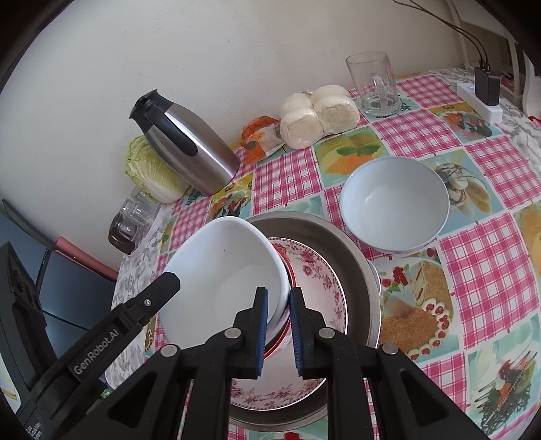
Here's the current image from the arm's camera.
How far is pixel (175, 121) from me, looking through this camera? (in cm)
Approximately 32.2 centimeters.
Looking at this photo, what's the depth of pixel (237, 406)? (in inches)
The depth is 5.8 inches.
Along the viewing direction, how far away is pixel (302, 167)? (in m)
Looks like 0.336 meters.
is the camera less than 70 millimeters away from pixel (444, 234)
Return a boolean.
false
